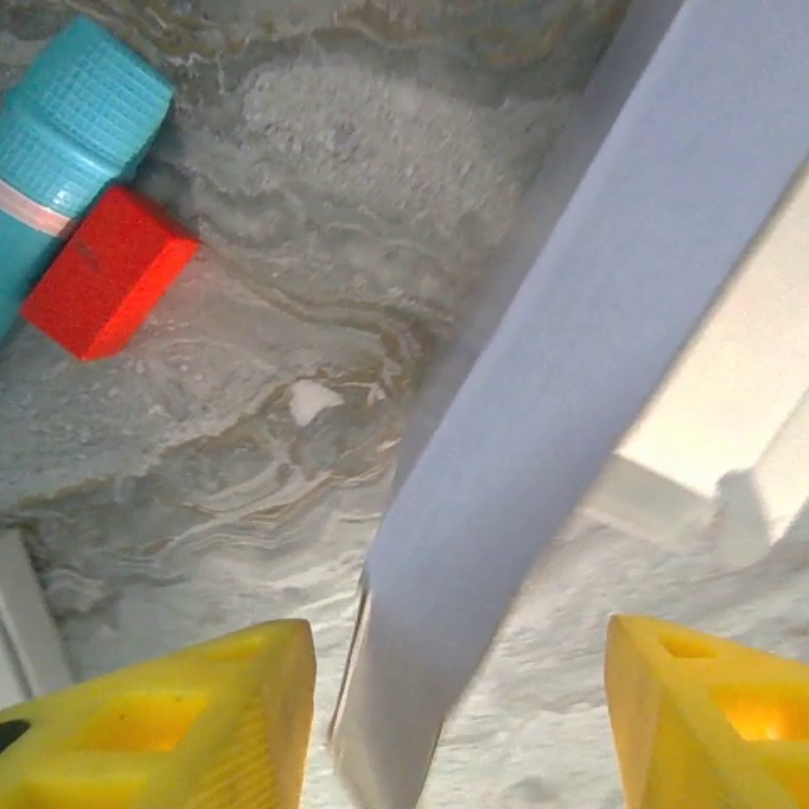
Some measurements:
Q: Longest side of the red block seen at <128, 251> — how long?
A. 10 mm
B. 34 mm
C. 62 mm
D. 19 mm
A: C. 62 mm
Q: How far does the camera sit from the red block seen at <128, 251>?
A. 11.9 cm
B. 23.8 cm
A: B. 23.8 cm
